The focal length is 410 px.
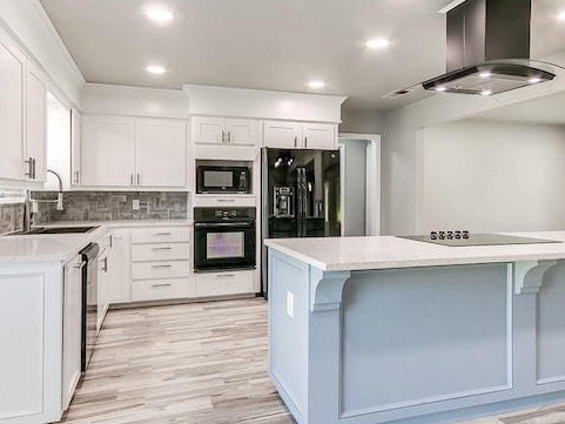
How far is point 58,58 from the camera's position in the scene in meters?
3.44

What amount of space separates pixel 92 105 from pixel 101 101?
0.11 m

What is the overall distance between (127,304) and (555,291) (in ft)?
13.5

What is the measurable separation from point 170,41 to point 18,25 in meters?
1.14

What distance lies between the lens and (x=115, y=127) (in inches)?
190

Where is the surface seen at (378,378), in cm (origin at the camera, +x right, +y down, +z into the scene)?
(50, 85, 214)

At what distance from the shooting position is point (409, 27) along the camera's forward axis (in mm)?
3011

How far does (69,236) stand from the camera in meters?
3.00

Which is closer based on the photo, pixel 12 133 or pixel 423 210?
pixel 12 133

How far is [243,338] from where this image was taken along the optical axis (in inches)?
143

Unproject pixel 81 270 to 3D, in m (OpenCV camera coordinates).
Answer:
(-1.25, 0.36, 2.67)

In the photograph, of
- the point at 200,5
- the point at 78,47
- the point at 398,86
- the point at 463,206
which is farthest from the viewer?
the point at 463,206

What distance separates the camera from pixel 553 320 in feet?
7.84

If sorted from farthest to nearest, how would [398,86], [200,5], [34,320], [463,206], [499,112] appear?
[463,206]
[499,112]
[398,86]
[200,5]
[34,320]

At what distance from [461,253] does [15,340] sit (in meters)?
2.24

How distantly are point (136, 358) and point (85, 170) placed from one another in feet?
8.08

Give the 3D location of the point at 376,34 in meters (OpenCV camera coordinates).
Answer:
(0.74, -1.39, 3.16)

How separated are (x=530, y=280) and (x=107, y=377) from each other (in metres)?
2.73

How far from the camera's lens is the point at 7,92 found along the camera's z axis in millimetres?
2381

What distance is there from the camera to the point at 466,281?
224cm

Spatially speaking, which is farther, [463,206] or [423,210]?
[463,206]

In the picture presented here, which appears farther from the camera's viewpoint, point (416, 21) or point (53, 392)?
point (416, 21)

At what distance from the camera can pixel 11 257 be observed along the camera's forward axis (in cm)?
208
